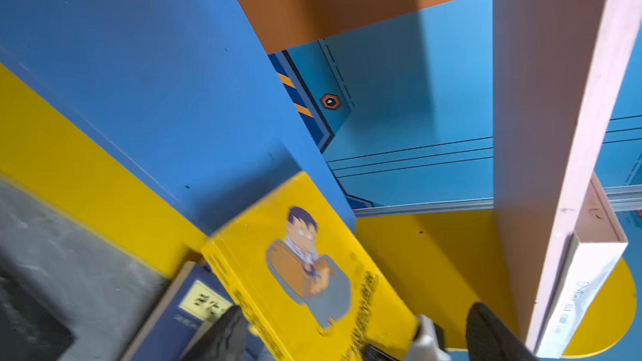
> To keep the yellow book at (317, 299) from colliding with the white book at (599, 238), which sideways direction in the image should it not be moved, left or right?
Right.
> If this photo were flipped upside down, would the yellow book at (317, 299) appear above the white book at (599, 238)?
Yes.
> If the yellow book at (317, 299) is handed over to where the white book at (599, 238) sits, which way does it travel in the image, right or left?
Right.
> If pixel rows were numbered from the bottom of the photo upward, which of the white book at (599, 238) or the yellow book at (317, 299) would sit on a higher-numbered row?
The white book.
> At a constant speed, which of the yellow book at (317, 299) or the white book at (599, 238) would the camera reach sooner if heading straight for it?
The white book.
